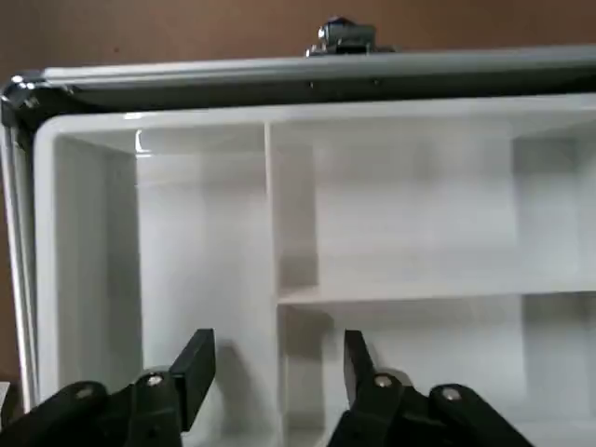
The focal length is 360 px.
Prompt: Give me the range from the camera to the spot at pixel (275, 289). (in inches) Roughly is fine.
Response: Close to 6in.

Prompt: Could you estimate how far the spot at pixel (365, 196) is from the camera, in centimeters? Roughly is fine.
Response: Approximately 16cm.

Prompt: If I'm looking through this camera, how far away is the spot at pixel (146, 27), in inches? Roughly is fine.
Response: It's about 9in away.

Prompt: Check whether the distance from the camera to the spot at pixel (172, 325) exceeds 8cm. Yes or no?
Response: yes

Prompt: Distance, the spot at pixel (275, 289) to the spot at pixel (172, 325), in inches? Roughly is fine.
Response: About 2in apart.

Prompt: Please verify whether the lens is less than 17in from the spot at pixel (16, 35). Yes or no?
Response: yes

